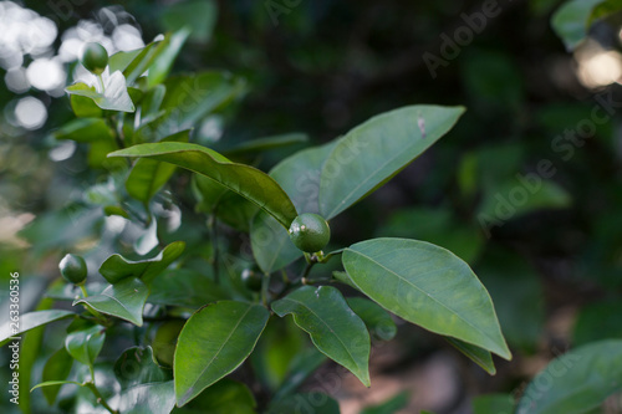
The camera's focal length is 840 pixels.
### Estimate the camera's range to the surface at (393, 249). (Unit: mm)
I'd say 313 mm.

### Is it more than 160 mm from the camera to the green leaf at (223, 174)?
Yes

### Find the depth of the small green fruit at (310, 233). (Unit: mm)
311 mm from the camera.

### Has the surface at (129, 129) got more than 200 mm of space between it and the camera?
Yes

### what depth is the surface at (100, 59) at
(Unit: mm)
Its depth is about 362 mm.

